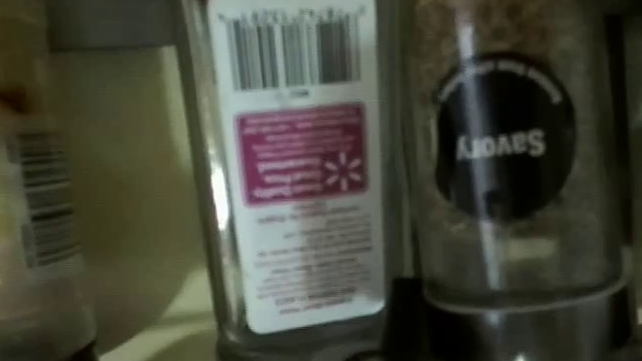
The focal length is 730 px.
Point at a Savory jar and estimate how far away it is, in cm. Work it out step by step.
Position in the image: (521, 180)
Endpoints: (410, 175), (616, 156)
Span in the image = sqrt((616 - 410)^2 + (175 - 156)^2) = 207 px
Actual span ≈ 4.1 cm
Depth = focal length * actual span / span in the image = 730 * 4.1 / 207 = 14.5 cm
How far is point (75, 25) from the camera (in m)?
0.18
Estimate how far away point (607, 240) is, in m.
0.15
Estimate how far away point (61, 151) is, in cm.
15.7
